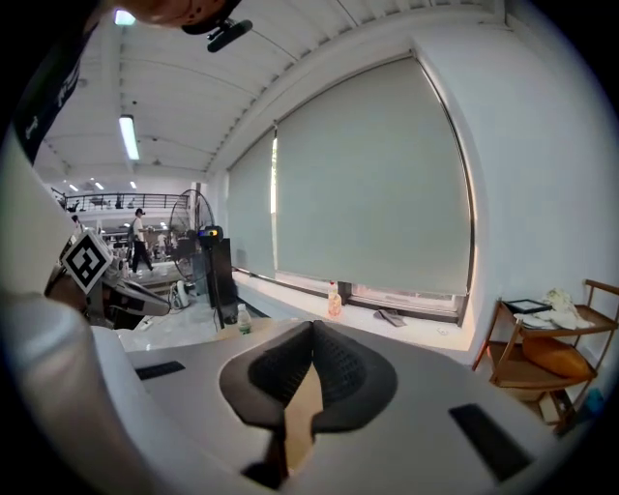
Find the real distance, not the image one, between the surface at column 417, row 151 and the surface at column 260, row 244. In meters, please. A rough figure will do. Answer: 2.11 meters
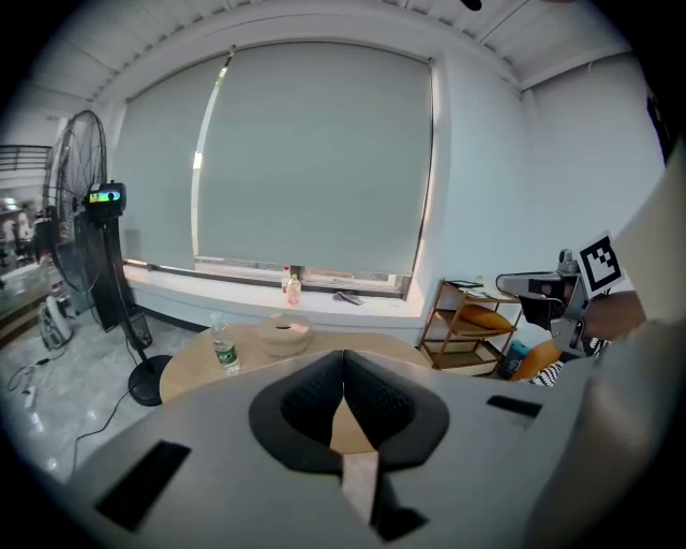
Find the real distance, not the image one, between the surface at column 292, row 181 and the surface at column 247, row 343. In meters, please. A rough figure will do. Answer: 1.06 meters
